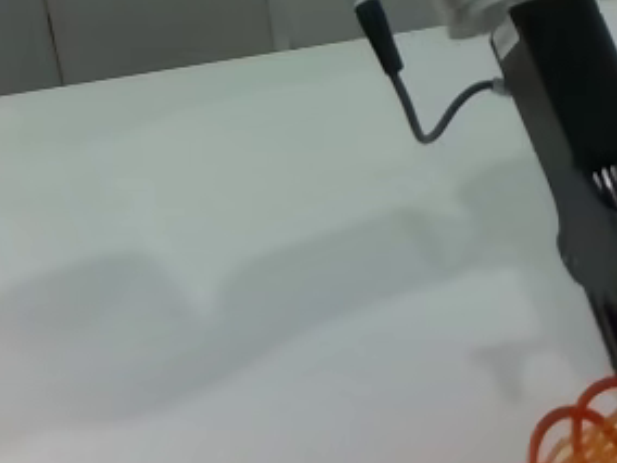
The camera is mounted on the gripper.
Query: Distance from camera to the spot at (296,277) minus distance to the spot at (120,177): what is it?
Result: approximately -9.0 cm
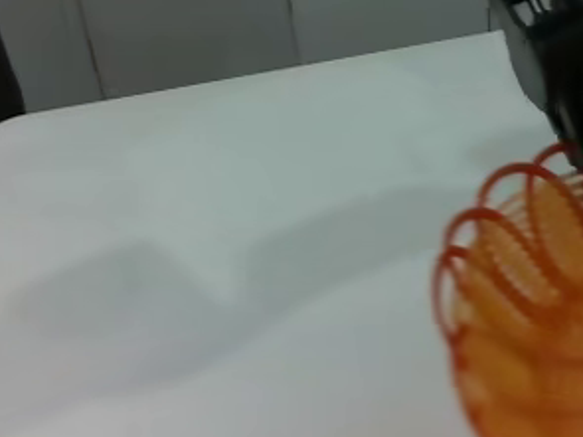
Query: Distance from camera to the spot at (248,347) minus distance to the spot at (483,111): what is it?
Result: approximately -17.3 cm
